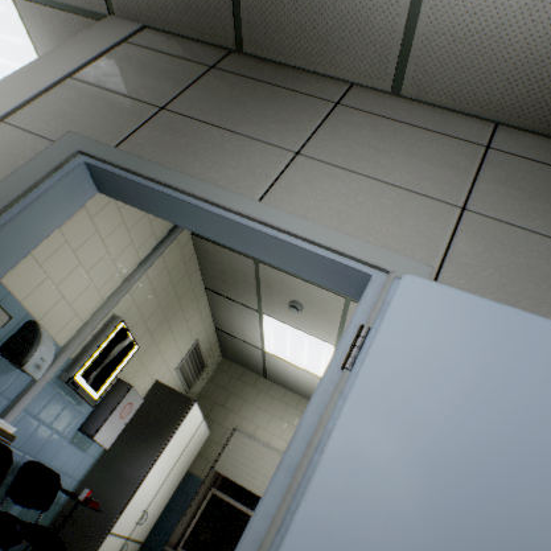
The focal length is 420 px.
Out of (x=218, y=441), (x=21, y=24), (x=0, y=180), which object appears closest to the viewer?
(x=0, y=180)

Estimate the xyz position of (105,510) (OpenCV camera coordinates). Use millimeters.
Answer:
(-1694, 2351, 4187)

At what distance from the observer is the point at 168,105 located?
234cm

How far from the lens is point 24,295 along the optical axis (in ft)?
9.46

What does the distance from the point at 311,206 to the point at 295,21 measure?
1.18 metres

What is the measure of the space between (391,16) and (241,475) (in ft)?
18.2

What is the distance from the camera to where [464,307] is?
1.40m

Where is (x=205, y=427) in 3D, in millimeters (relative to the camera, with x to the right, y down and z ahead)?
(-913, 2003, 5515)

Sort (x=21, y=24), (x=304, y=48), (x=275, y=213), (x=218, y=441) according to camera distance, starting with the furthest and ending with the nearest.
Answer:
(x=218, y=441), (x=21, y=24), (x=304, y=48), (x=275, y=213)

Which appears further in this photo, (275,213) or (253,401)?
(253,401)

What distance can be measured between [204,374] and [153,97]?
15.7 feet

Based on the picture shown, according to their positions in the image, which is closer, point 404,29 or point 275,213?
point 275,213

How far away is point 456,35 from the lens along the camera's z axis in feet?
6.59

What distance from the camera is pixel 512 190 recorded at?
1.91m

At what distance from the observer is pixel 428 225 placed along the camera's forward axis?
179cm

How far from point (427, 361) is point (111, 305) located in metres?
3.05

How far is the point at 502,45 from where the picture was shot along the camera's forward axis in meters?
1.95

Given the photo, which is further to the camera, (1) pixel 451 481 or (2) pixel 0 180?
(2) pixel 0 180

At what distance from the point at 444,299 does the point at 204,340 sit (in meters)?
4.85

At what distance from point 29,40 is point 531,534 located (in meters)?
4.46

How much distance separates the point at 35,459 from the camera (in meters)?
3.61

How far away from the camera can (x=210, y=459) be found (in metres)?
5.95

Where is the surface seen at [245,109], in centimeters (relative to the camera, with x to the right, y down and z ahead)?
(-16, -89, 231)
